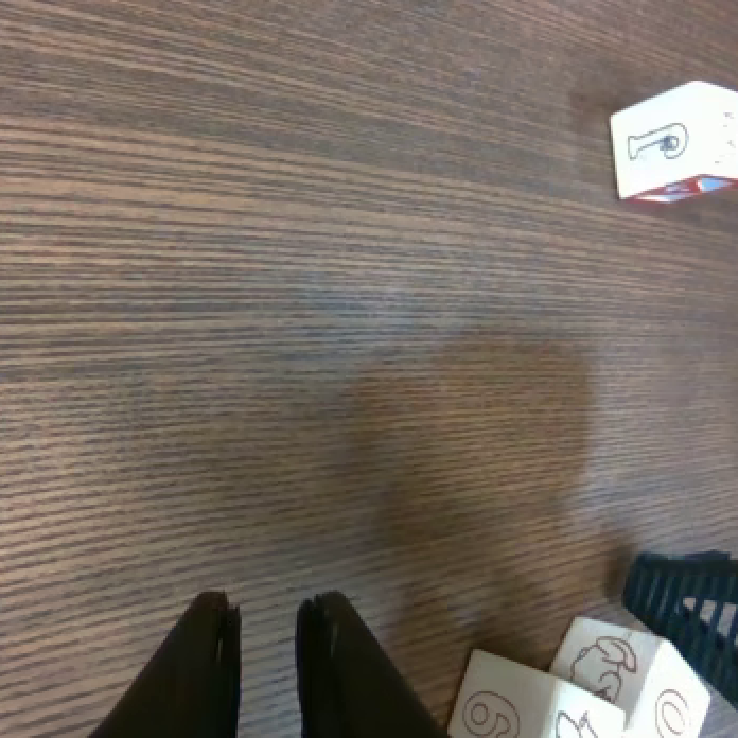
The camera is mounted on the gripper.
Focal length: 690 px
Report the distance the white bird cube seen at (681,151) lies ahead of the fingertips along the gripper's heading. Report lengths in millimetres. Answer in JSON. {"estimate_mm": 159}
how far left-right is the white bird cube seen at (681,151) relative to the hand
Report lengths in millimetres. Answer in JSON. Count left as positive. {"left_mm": -130}
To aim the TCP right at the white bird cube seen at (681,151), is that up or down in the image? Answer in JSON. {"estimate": "up"}
